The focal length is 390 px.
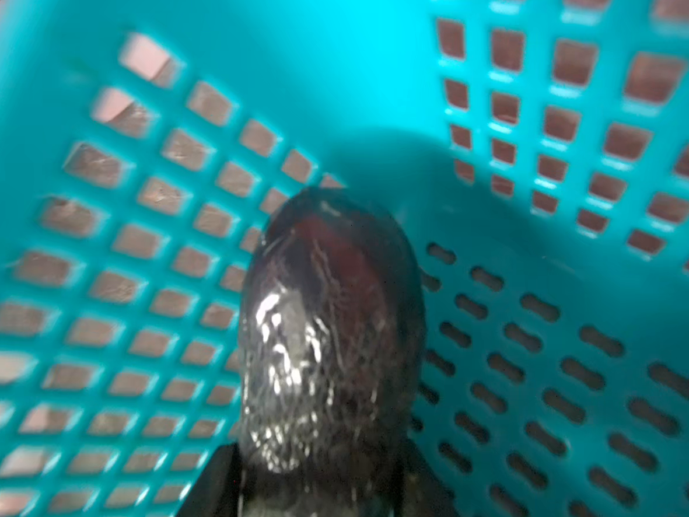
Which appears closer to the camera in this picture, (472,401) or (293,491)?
(293,491)

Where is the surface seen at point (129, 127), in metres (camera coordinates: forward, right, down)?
(0.079, -0.045, -0.026)

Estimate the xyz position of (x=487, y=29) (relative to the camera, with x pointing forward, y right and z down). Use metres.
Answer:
(0.066, 0.023, -0.035)

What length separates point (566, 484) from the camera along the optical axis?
10.4 cm

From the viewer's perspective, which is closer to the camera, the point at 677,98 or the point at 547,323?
the point at 677,98

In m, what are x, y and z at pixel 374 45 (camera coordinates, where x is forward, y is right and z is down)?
(0.083, 0.006, -0.042)

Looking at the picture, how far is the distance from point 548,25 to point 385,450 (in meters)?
0.075

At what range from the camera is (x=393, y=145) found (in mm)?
111

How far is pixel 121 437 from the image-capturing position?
0.101m

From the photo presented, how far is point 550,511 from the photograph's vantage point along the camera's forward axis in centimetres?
10.4

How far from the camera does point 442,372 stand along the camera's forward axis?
121 mm

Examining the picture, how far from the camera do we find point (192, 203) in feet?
0.300

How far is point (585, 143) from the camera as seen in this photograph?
0.076 metres

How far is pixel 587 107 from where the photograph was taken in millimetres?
69

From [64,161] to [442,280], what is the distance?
0.337 ft

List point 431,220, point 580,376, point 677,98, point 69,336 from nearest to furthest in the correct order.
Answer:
point 677,98 → point 69,336 → point 580,376 → point 431,220

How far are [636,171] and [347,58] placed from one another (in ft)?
0.201

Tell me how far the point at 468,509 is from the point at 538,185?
82 mm

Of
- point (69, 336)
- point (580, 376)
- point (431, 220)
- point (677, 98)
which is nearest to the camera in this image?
point (677, 98)

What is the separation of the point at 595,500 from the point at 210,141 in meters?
0.121

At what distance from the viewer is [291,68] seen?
0.300 ft

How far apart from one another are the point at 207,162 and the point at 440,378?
0.087 meters

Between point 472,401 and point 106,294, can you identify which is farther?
point 472,401
